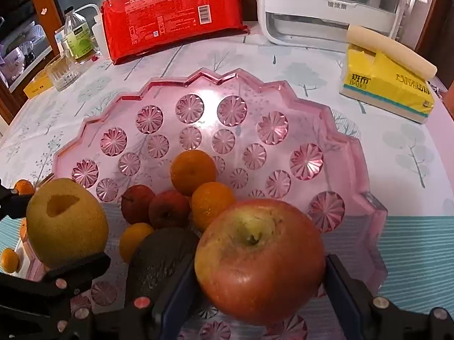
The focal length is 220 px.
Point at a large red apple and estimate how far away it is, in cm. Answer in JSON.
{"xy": [260, 260], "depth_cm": 8.6}
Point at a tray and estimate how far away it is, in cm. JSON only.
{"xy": [347, 153], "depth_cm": 14.3}
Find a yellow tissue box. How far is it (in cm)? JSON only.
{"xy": [387, 88], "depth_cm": 22.9}
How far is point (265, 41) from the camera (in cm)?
34.8
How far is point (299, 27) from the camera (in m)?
0.302
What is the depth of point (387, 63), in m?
0.221
